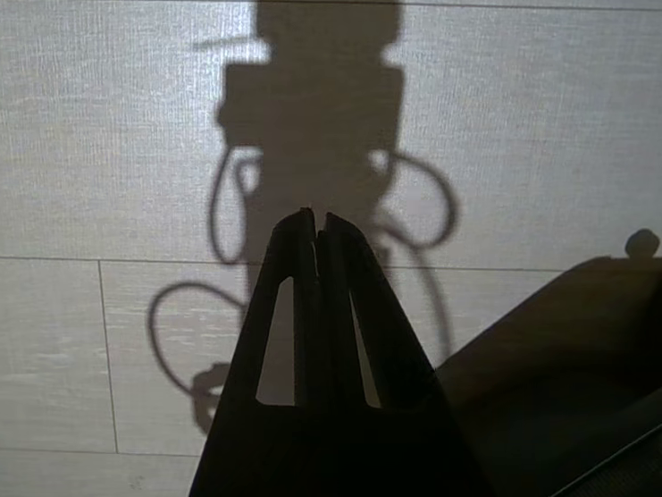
Looking through the camera, the surface at (33, 435) is about 49.2 centimeters away.
From the viewpoint of this photo, the surface at (205, 348) is 47.3 centimeters away.
Relative to the camera, the surface at (341, 187) sits at a depth of 43.7 centimeters.
The distance between the lens and the surface at (32, 205) is 41.9 centimeters.
Looking through the camera, the surface at (494, 402) is about 49.9 centimeters away.
